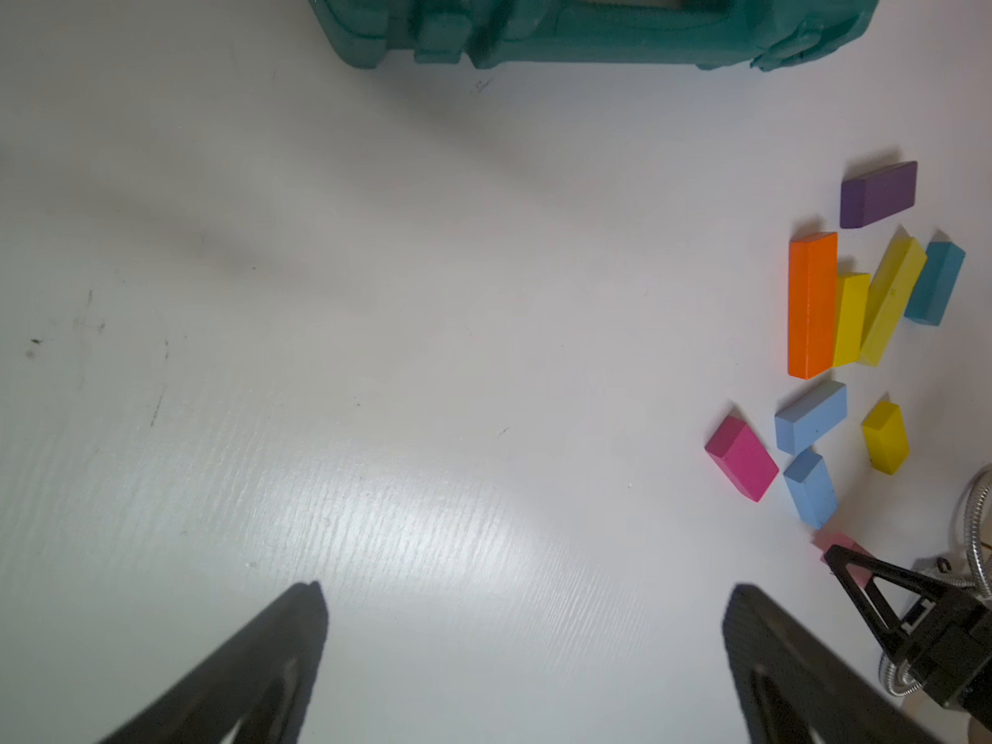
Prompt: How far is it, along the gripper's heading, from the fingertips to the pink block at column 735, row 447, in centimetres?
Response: 16.0 cm.

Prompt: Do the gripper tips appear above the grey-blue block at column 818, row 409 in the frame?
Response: No.

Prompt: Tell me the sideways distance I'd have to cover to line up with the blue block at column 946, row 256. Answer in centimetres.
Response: Right 33.7 cm.

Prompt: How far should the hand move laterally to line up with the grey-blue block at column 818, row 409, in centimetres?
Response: Right 21.4 cm.

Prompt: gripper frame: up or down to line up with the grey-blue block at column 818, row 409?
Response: Down.

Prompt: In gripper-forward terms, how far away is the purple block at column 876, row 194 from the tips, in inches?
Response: 9.2 in.

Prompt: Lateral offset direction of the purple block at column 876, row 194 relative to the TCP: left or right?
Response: Right.

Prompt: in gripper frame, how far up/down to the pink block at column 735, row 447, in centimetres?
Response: Down 7.8 cm.

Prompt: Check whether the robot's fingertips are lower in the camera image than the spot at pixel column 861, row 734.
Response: No.

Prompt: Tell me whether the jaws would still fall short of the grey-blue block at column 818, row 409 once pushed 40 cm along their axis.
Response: No.

